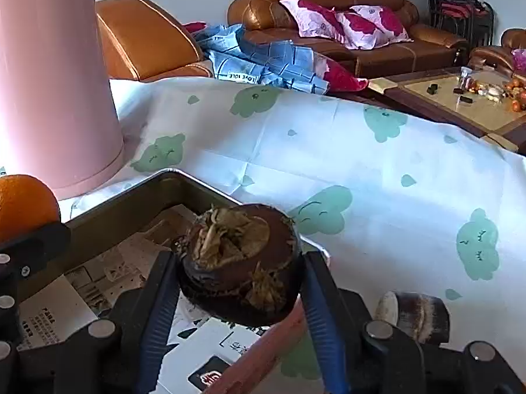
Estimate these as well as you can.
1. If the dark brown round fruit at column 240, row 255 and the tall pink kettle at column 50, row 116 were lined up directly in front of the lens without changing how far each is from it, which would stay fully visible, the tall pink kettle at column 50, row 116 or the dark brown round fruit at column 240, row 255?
the dark brown round fruit
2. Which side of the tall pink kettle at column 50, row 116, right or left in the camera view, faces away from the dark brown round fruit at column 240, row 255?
left
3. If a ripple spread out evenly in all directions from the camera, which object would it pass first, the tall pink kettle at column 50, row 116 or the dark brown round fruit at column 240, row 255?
the dark brown round fruit
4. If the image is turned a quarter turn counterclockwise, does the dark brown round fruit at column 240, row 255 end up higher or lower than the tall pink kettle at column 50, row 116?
higher
